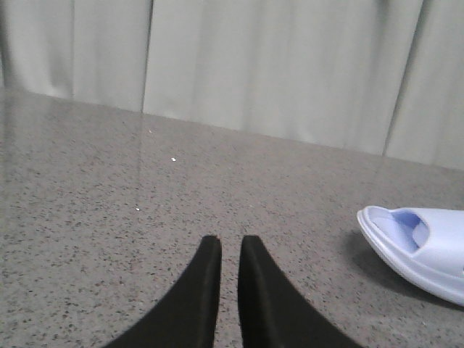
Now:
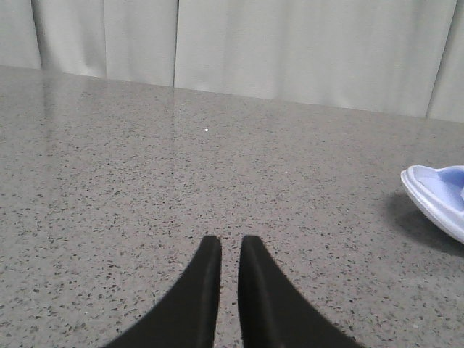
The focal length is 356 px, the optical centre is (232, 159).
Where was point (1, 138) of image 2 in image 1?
out of view
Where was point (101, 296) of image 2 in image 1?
[56, 336]
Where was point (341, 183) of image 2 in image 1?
[302, 219]
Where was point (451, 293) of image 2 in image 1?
[402, 335]
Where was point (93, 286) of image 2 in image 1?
[49, 325]
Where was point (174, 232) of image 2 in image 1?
[135, 268]
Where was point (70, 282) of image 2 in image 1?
[24, 321]
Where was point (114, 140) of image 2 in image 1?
[77, 166]
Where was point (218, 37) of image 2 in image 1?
[190, 67]
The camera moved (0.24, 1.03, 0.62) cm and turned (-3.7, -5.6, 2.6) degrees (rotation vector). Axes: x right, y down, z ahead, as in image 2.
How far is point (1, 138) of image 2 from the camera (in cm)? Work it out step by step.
Match in image 1: out of view, so can't triangulate
Estimated depth ≈ 37.0 cm
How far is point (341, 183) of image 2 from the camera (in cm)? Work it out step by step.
Match in image 1: (302, 219)
Lens distortion: small
With the camera's turn undone = (302, 219) rotated by (3.7, 5.6, -2.6) degrees = (340, 193)
Parallax in y = 193 − 183 = 10 px
Pixels from centre = 193 − 159 = 34 px
Depth = (focal length × move down − pixels from centre × move ahead) ÷ parallax = (356 × 1.03 − 34 × 0.62) ÷ 10 = (366.68 − 21.08) ÷ 10 = 345.6 ÷ 10 = 34.6 cm
